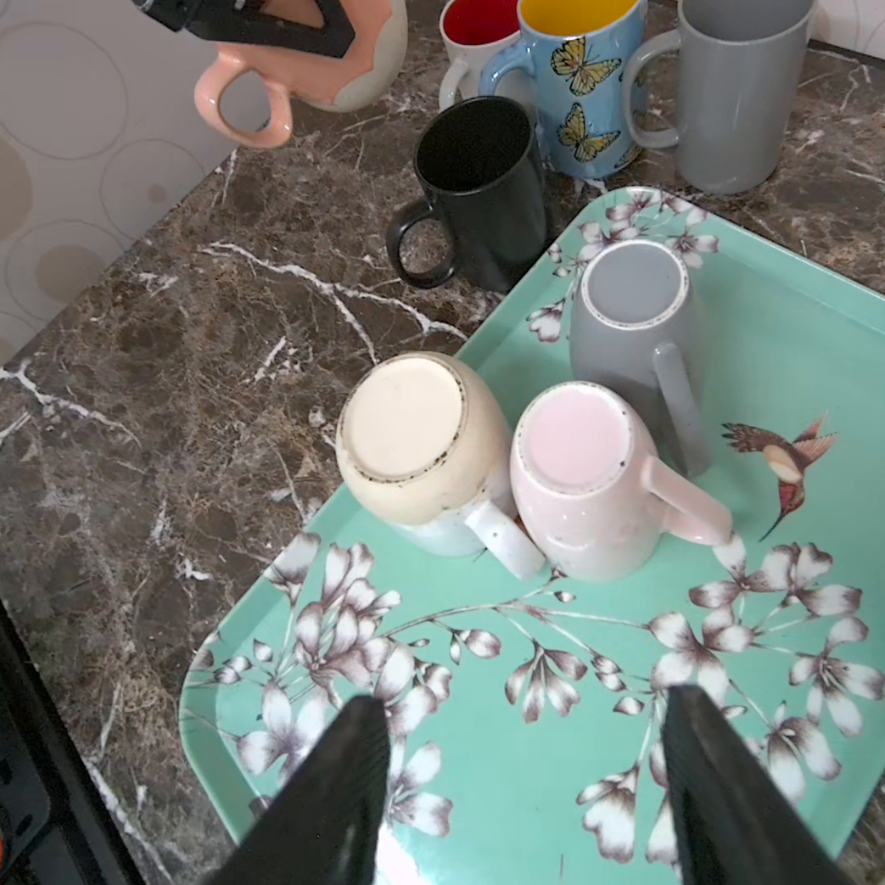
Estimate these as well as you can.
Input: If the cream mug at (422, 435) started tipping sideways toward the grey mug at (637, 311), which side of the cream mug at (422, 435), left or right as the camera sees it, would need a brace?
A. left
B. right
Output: B
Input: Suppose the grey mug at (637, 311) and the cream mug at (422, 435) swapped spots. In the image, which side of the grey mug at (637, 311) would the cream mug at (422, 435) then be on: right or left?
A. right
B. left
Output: A
